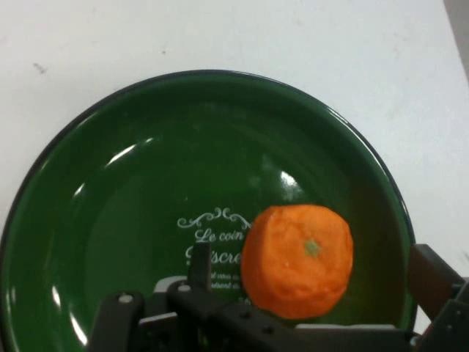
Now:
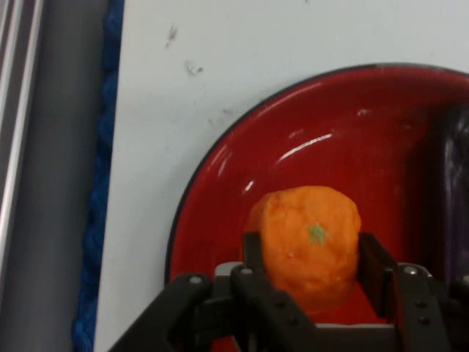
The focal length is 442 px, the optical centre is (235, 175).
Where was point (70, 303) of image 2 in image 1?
out of view
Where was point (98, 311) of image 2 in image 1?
out of view
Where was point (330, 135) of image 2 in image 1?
out of view
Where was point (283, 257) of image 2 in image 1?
moved
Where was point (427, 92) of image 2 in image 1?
out of view
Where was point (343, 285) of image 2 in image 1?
moved
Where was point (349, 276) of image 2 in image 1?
moved
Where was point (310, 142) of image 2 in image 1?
out of view
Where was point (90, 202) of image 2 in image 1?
out of view
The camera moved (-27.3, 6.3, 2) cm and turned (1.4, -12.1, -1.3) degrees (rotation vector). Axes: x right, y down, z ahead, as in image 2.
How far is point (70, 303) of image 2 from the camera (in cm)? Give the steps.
Match in image 1: out of view, so can't triangulate
Depth ≈ 56.4 cm
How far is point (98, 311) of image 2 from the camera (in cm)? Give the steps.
Match in image 1: out of view, so can't triangulate
Depth ≈ 28.6 cm
